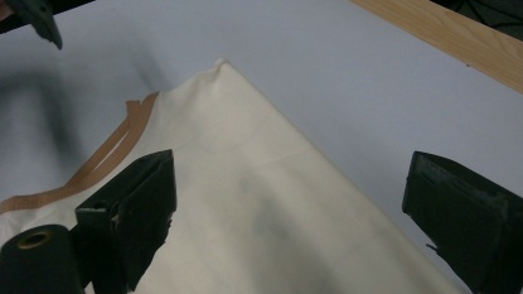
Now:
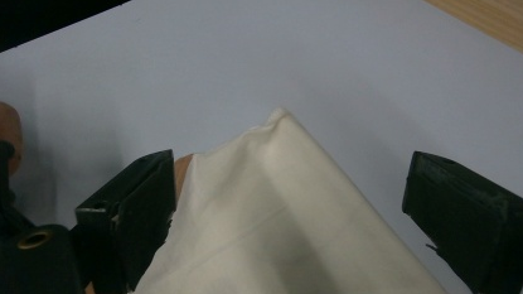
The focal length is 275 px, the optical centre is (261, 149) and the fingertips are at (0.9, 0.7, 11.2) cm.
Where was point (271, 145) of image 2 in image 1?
[217, 84]
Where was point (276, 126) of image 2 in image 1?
[219, 69]
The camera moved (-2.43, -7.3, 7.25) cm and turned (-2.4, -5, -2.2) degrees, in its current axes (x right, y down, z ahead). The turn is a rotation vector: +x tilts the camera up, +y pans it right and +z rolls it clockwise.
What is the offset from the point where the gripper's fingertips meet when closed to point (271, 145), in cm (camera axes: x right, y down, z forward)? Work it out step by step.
In image 1: (217, 84)
Lens distortion: small
With the camera's turn undone = (217, 84) rotated by (2.4, 5, 2.2) degrees = (244, 71)
Disparity in y = 71 - 145 = -74 px
Pixels from centre = 71 - 149 = -78 px
Depth = (focal length · move down - pixels from centre · move ahead) / disparity = (275 · (-7.3) - (-78) · 7.25) / (-74) = (-2007.5 - (-565.5)) / (-74) = -1442 / (-74) = 19.5 cm
Right of the camera = (x - centre x) · depth / focal length = (271 - 261) · 19.5 / 275 = 0.7 cm
Down from the camera = (y - centre y) · depth / focal length = (145 - 149) · 19.5 / 275 = -0.3 cm
From the fingertips = (right, down, depth) - fingertips = (0.7, -0.3, 19.5) - (0.9, 0.7, 11.2) = (-0.2, -1.0, 8.3) cm
Would closing now pinch that exact spot? no
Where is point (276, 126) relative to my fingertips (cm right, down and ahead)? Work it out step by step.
In image 1: (219, 69)
Lens distortion: small
With the camera's turn undone = (219, 69) rotated by (2.4, 5, 2.2) degrees = (246, 56)
Disparity in y = 56 - 126 = -70 px
Pixels from centre = 56 - 149 = -93 px
Depth = (focal length · move down - pixels from centre · move ahead) / disparity = (275 · (-7.3) - (-93) · 7.25) / (-70) = (-2007.5 - (-674.25)) / (-70) = -1333.25 / (-70) = 19.0 cm
Right of the camera = (x - centre x) · depth / focal length = (276 - 261) · 19.0 / 275 = 1.0 cm
Down from the camera = (y - centre y) · depth / focal length = (126 - 149) · 19.0 / 275 = -1.6 cm
From the fingertips = (right, down, depth) - fingertips = (1.0, -1.6, 19.0) - (0.9, 0.7, 11.2) = (0.1, -2.3, 7.8) cm
Would closing now pinch that exact spot? no
